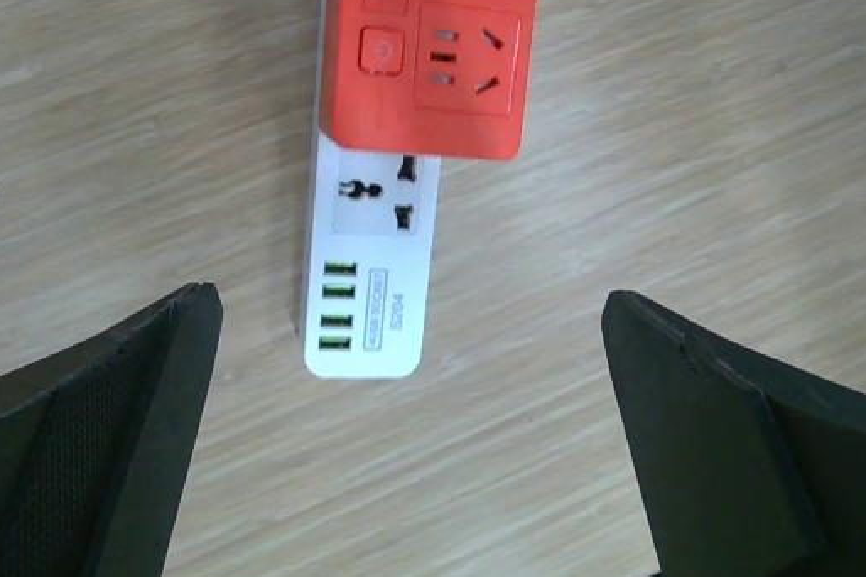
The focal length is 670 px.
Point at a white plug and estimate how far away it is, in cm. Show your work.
Position in the image: (373, 201)
Endpoints: (310, 187), (436, 195)
Span in the image = √((436 − 310)² + (195 − 187)²) = 126 px
Physical span ≈ 5.0 cm
Depth = focal length × physical span ÷ span in the image = 670 × 5.0 ÷ 126 = 26.6 cm
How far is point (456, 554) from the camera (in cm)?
33.4
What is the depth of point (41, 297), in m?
0.266
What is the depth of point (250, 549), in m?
0.308
